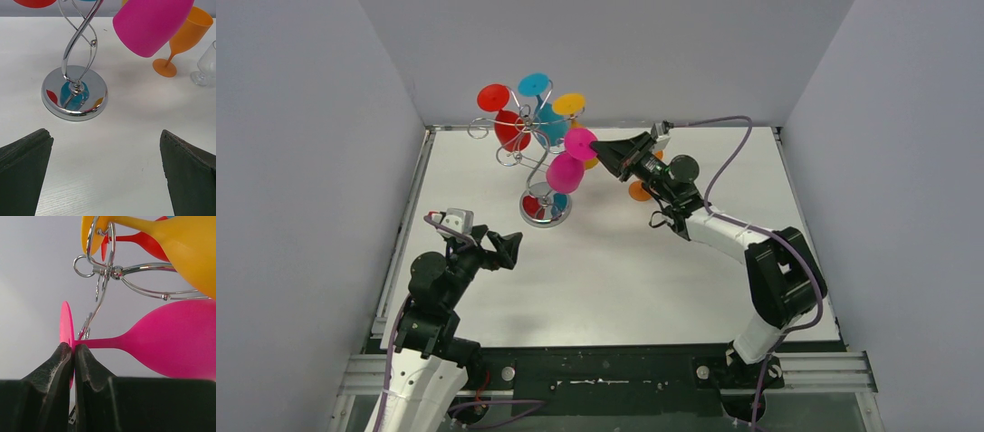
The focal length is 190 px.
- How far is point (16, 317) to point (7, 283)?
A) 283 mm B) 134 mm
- B)
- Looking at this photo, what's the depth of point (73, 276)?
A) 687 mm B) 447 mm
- A)
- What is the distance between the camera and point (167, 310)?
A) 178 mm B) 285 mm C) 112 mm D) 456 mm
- A)
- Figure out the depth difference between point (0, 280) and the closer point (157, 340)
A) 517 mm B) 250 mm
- A)
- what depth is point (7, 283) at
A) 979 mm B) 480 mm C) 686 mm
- C)
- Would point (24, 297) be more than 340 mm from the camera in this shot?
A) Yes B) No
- A)
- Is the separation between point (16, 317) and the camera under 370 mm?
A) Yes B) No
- B)
